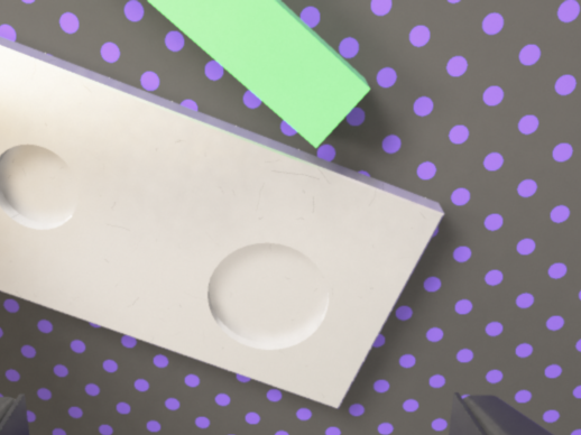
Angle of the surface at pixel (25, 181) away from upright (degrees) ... 90 deg
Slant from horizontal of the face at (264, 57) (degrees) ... 0 deg
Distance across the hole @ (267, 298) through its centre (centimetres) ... 3.2 centimeters
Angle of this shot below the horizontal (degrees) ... 69 deg
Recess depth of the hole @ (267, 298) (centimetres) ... 0.3 centimeters
